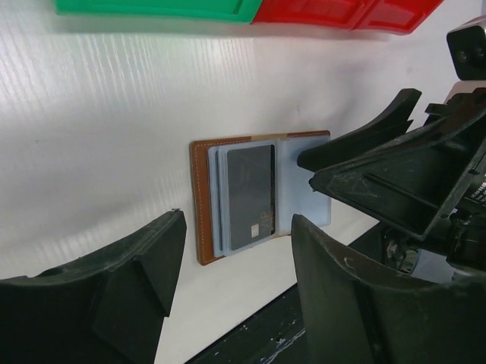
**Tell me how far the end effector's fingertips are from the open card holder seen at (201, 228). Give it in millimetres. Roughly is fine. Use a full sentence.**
The separation between the fingertips and the open card holder seen at (201, 228) measures 96 millimeters.

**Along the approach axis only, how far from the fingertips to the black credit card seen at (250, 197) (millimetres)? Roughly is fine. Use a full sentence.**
The black credit card seen at (250, 197) lies ahead of the gripper tips, along the gripper axis, by 72 millimeters.

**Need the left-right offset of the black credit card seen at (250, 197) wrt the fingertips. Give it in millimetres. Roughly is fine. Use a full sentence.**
The lateral shift required before the jaws line up with the black credit card seen at (250, 197) is 8 millimeters to the right.

